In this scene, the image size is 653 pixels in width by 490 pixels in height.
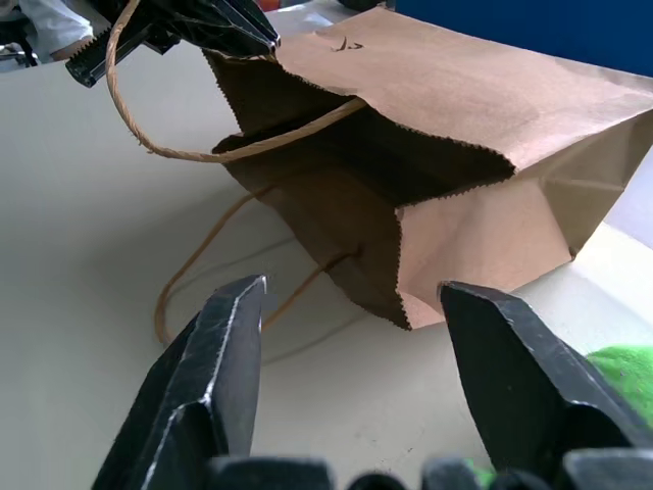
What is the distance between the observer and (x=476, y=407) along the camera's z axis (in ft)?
0.269

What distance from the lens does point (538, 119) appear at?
0.497 ft

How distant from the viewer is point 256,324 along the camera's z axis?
0.280ft

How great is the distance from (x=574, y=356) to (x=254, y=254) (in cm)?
20.9

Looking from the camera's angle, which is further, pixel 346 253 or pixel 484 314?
pixel 346 253

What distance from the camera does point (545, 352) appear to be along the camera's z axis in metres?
0.065

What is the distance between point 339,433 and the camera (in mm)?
175

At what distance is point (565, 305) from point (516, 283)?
31mm

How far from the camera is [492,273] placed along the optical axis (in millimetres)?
194

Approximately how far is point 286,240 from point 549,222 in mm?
151

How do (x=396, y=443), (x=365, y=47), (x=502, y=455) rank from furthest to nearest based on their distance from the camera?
(x=365, y=47) > (x=396, y=443) > (x=502, y=455)

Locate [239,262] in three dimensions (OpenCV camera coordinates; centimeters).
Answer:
(-5.1, 1.1, 25.1)

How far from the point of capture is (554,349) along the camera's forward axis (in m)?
0.066

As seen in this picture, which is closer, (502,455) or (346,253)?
(502,455)

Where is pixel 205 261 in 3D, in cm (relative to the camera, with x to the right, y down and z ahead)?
(-7.3, 1.0, 25.4)

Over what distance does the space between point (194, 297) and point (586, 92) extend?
0.225 metres

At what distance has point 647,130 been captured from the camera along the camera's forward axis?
17.9 cm

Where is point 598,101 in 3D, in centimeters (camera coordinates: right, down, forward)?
(12.1, -6.3, 17.4)

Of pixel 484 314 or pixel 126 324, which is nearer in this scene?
pixel 484 314

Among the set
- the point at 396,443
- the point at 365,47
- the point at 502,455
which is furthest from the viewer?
the point at 365,47

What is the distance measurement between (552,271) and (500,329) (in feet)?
0.609

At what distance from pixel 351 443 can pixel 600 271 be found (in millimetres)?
173

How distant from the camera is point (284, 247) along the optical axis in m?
0.259
